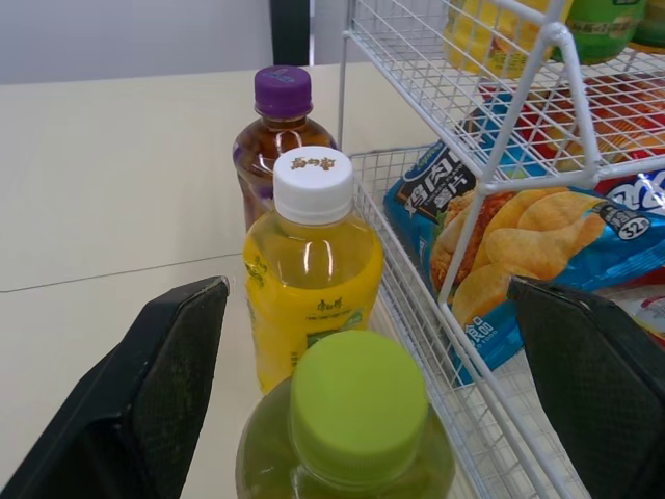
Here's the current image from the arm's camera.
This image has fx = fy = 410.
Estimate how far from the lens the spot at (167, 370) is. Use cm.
Roughly 6.6 centimeters from the viewpoint.
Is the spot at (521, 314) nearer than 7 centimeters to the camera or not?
No.
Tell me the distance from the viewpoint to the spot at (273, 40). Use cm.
It's about 72.1 centimeters away.
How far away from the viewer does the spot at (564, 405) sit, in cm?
Looks like 7.8 centimeters.
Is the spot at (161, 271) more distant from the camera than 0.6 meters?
No.
